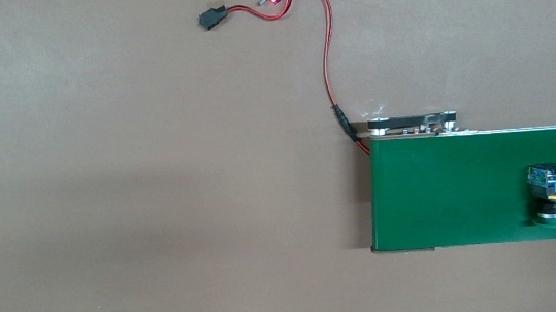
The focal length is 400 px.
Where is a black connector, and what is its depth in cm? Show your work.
Pixel: (208, 19)
Opposite edges: (201, 25), (225, 7)
Apparent span = sqrt((225 - 201)^2 + (25 - 7)^2) = 30 px
Actual span ≈ 4.0 cm
Depth = focal length * actual span / apparent span = 400 * 4.0 / 30 = 53.3 cm
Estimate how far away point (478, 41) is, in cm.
54.2
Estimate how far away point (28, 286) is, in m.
0.622
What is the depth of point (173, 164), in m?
0.582
